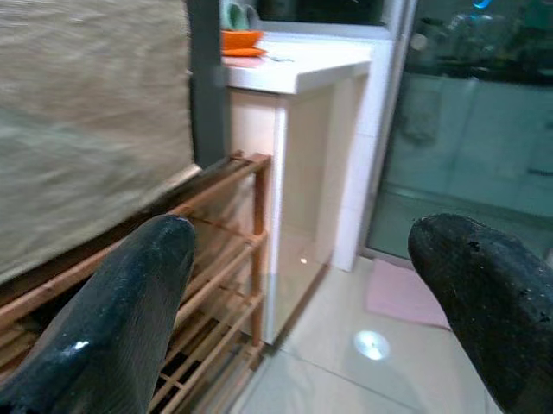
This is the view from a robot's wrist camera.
Compared with the point at (44, 144), the point at (324, 348) is farther from the lens by 67.6 cm.
From where the picture was taken, the point at (454, 16) is about 98.5 cm away.
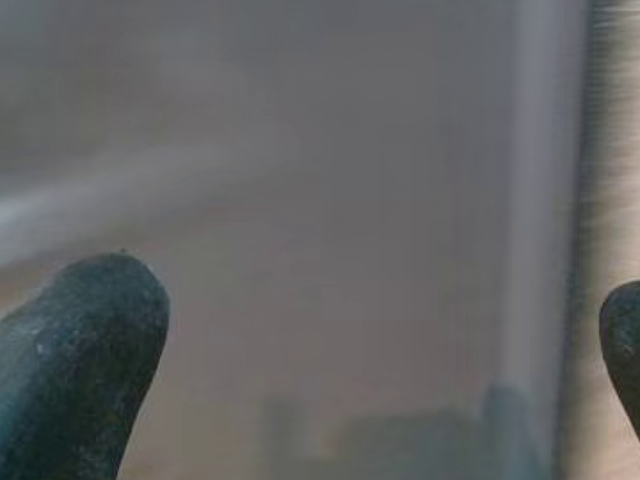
From where the picture was taken, the point at (16, 324) is about 7.6 cm away.
